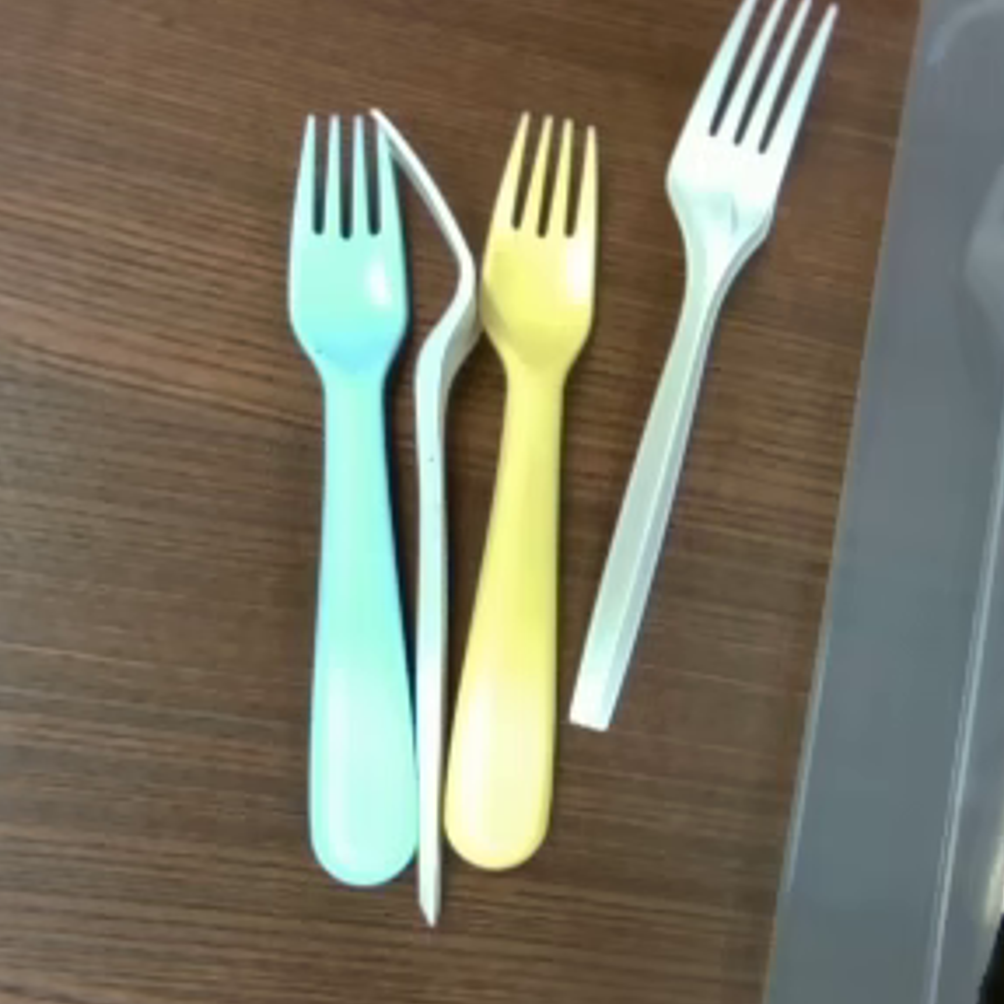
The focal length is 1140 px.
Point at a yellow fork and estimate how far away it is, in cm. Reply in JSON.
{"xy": [519, 498], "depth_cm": 24.1}
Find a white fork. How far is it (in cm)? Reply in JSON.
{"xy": [690, 327], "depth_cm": 25.3}
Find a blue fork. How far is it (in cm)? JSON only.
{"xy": [351, 540], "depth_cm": 23.4}
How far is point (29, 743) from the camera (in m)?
0.225
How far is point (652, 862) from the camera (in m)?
0.243
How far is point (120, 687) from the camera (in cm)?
22.9
